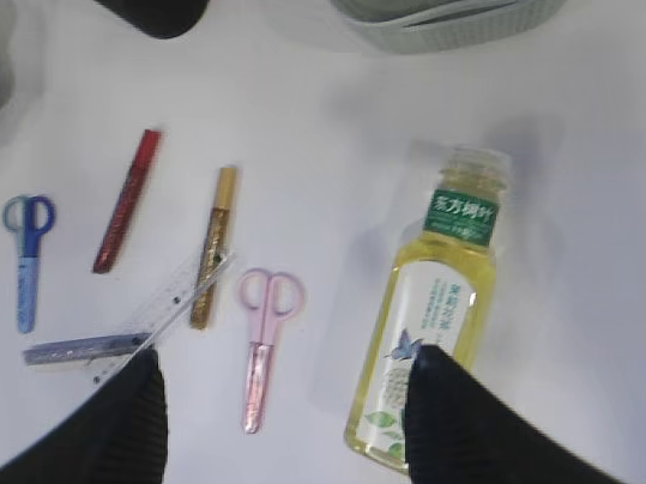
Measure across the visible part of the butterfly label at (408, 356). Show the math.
Physical size ≈ 11.7 cm
Opposite edges: (374, 448), (444, 264)
Size in pixels = √((444 − 374)² + (448 − 264)²) = 197 px
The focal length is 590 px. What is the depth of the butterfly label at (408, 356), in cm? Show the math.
Depth = focal length × physical size ÷ size in pixels = 590 × 11.7 ÷ 197 = 35.0 cm
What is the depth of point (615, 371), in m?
0.362
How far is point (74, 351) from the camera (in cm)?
50.3
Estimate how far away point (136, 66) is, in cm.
50.4
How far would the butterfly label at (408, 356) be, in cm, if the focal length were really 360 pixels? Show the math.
Depth = focal length × physical size ÷ size in pixels = 360 × 11.7 ÷ 197 = 21.4 cm
